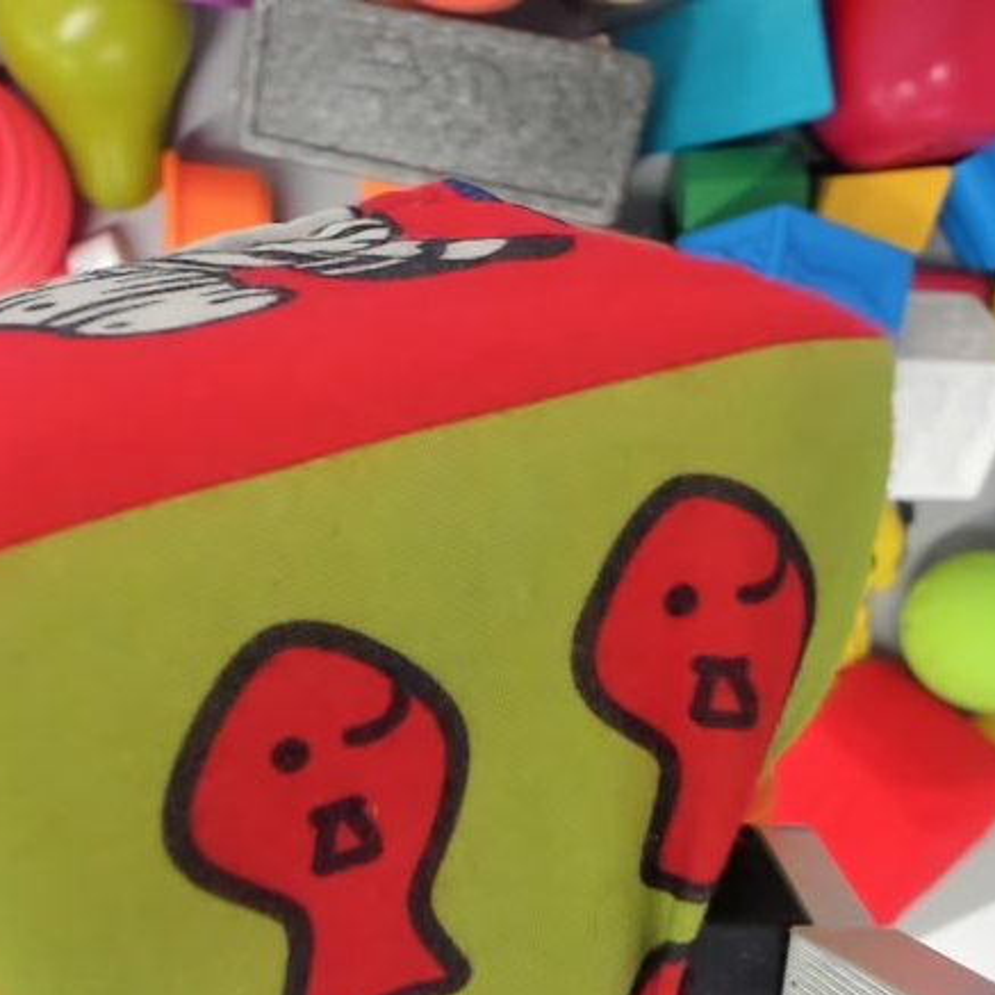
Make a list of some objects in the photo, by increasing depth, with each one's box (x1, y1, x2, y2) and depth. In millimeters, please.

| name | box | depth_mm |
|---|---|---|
| gray rectangular block | [241, 0, 651, 223] | 360 |
| blue block | [676, 205, 913, 335] | 363 |
| blue block | [615, 0, 833, 153] | 377 |
| orange block | [162, 150, 273, 250] | 387 |
| white block | [66, 228, 132, 276] | 416 |
| red block | [913, 266, 993, 307] | 427 |

